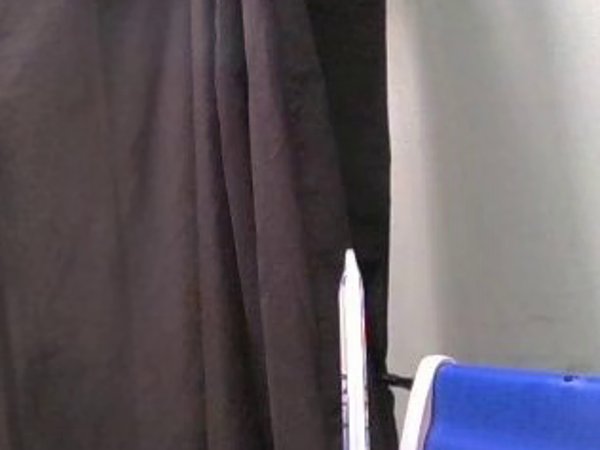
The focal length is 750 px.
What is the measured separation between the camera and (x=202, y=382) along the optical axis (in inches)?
42.36

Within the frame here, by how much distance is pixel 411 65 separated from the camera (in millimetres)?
1287

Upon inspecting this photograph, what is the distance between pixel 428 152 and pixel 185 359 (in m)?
0.522

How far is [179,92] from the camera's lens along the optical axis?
1.160 meters

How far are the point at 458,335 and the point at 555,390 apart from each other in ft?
2.690

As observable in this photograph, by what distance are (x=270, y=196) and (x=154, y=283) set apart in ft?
0.977

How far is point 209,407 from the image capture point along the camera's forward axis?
98.0 cm

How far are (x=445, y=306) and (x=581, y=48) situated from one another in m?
0.493

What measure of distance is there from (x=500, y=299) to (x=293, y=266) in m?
0.360

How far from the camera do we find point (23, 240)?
3.730 feet

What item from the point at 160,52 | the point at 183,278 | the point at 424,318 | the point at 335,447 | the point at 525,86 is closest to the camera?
the point at 335,447

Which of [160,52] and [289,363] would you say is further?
[160,52]

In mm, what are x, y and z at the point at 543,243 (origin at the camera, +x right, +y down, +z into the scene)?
(323, 25, 985)

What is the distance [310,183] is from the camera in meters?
0.925

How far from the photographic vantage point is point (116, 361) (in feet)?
3.670

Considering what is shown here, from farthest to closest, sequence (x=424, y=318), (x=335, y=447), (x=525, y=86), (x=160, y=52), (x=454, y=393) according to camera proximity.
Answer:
(x=424, y=318)
(x=160, y=52)
(x=525, y=86)
(x=335, y=447)
(x=454, y=393)

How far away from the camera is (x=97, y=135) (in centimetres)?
116.3

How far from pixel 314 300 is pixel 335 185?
151mm

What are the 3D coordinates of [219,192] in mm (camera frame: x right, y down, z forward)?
(-109, -44, 1023)

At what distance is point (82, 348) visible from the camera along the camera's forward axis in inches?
44.22

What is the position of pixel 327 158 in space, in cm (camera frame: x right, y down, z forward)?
(3.5, -8.4, 94.6)

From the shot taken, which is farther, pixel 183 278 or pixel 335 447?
pixel 183 278
